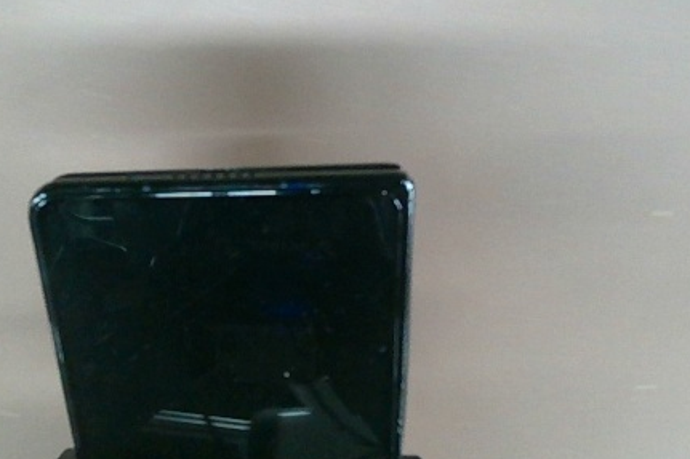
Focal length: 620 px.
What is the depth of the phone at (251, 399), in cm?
12.5
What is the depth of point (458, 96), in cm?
21.7
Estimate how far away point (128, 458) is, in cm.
12.9
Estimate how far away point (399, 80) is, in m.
0.214
